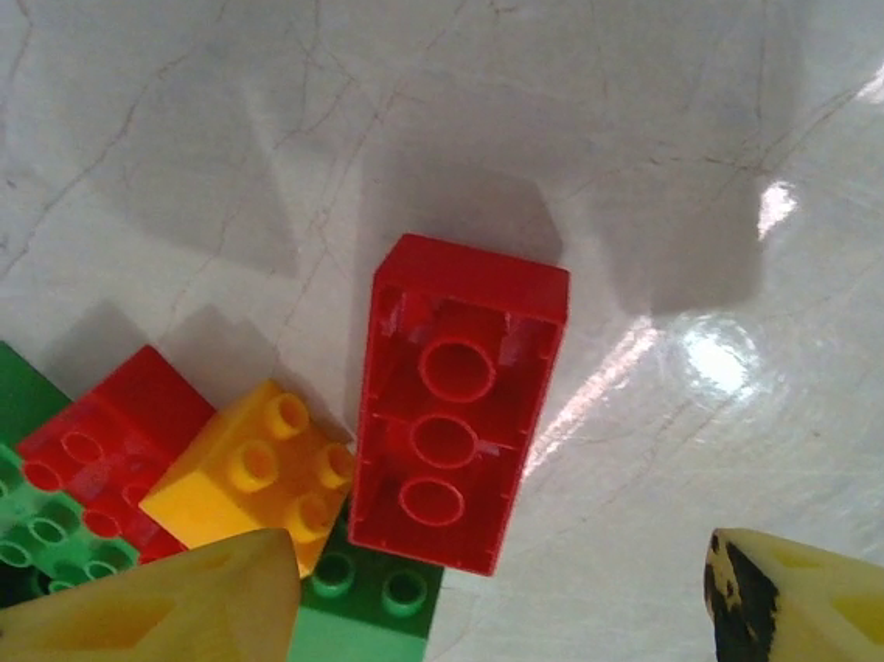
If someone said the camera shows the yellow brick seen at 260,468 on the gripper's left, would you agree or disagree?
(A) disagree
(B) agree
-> B
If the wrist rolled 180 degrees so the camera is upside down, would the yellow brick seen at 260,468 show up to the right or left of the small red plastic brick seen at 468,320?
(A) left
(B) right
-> B
